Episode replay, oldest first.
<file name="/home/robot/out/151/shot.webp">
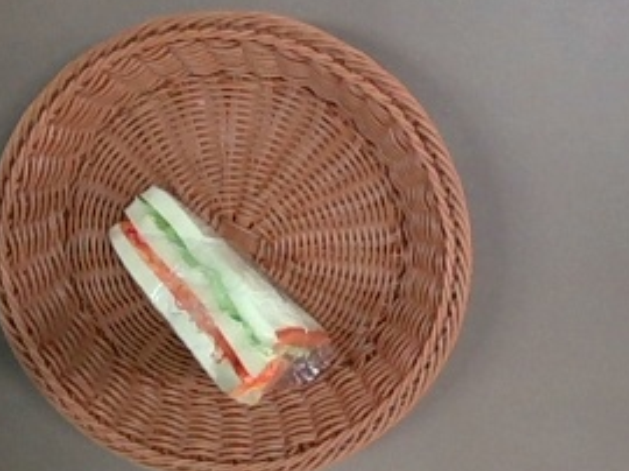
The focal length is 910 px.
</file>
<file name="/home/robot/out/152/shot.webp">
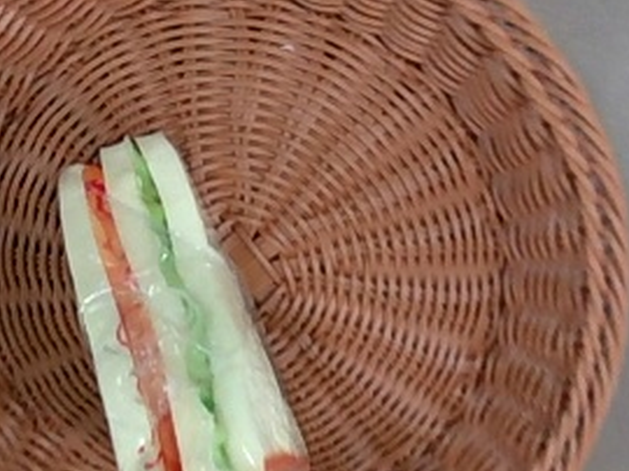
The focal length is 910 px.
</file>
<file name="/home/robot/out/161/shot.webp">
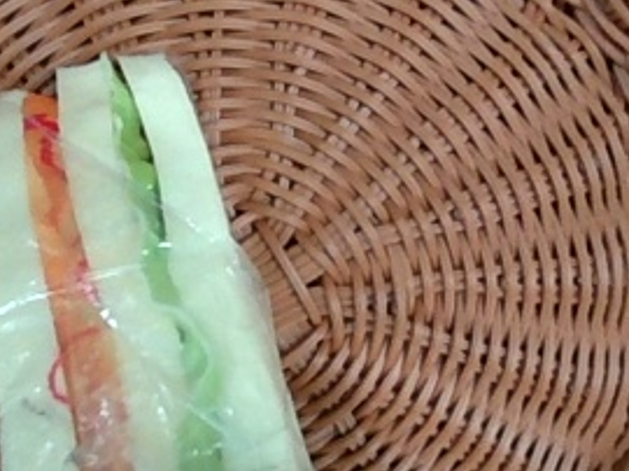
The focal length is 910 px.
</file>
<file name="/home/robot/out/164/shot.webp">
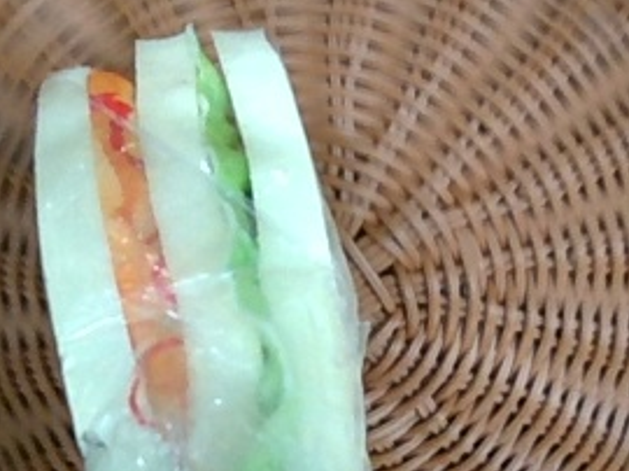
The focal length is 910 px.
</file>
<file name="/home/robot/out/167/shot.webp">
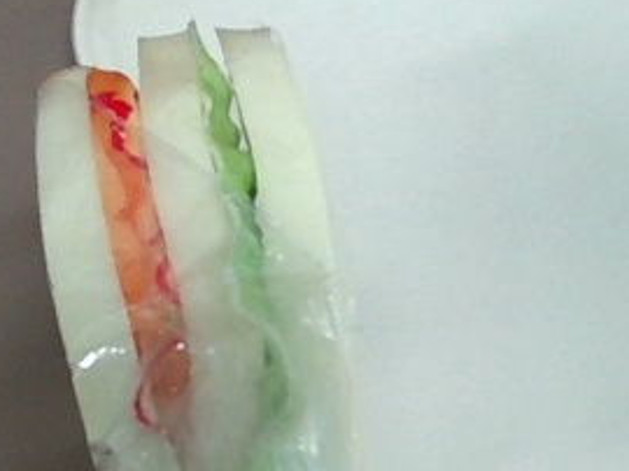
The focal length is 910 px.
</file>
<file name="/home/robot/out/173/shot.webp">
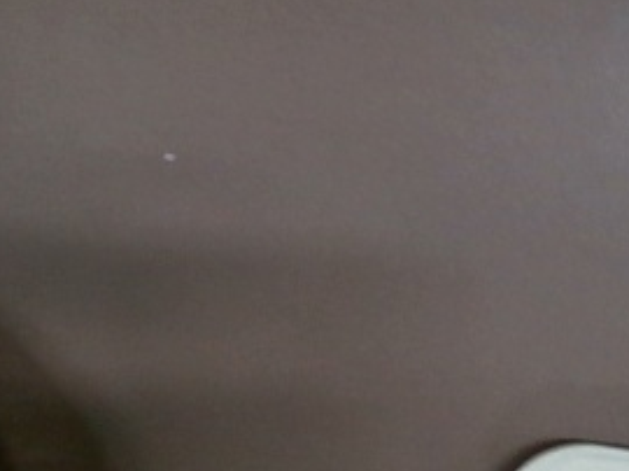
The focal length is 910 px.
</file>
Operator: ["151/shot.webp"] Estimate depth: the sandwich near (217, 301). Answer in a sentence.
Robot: The distance between the lens and the sandwich near (217, 301) is 50.4 cm.
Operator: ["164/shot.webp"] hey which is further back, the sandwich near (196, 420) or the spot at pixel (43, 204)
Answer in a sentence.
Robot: Between the sandwich near (196, 420) and the spot at pixel (43, 204), the object deeper in the scene is the spot at pixel (43, 204).
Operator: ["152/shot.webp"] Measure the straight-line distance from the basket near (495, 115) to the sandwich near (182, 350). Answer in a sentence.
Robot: Going straight from the basket near (495, 115) to the sandwich near (182, 350) covers 14.3 cm.
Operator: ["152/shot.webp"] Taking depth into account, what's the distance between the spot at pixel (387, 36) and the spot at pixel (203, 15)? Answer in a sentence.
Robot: The spot at pixel (203, 15) lies at a distance from the spot at pixel (387, 36) of about 7.2 cm.
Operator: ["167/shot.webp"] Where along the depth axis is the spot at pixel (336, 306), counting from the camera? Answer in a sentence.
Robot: The spot at pixel (336, 306) appears at a camera distance of 15.1 cm.
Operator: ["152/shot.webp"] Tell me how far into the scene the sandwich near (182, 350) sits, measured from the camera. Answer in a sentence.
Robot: From the lens, the sandwich near (182, 350) is about 29.0 cm away.
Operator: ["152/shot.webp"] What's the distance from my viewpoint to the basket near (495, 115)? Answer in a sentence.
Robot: The distance between the lens and the basket near (495, 115) is 33.5 cm.
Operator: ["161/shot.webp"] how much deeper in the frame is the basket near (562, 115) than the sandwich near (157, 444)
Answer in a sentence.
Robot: The depth of the basket near (562, 115) exceeds that of the sandwich near (157, 444) by 8.0 cm.
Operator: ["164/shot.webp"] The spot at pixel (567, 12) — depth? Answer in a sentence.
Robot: The scene depth at the spot at pixel (567, 12) is 22.6 cm.
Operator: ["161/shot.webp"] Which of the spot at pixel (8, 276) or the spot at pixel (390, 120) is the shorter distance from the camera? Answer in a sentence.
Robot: Depth-wise, of the spot at pixel (8, 276) and the spot at pixel (390, 120), the nearer is the spot at pixel (8, 276).
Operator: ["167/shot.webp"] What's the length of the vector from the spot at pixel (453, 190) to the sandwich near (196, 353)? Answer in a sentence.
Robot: From the spot at pixel (453, 190) to the sandwich near (196, 353) it is 20.0 cm.
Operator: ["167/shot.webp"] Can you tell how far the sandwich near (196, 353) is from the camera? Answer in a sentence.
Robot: Looking through the camera, the sandwich near (196, 353) is about 14.3 cm away.
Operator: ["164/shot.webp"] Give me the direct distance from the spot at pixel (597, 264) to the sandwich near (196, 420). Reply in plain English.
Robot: Straight-line distance, the spot at pixel (597, 264) to the sandwich near (196, 420): 13.3 cm.
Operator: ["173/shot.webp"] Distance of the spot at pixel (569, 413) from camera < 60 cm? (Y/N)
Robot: Y
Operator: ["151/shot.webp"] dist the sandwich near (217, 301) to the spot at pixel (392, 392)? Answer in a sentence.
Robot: As the crow flies, the sandwich near (217, 301) to the spot at pixel (392, 392) is 13.4 cm.
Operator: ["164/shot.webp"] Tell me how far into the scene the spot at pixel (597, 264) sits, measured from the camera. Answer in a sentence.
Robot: The distance between the camera and the spot at pixel (597, 264) comes out to 23.1 cm.
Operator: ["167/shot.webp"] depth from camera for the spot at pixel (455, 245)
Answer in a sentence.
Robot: The range from the camera to the spot at pixel (455, 245) is 33.1 cm.
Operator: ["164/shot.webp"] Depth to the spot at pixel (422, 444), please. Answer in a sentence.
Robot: The camera is separated from the spot at pixel (422, 444) by 24.0 cm.
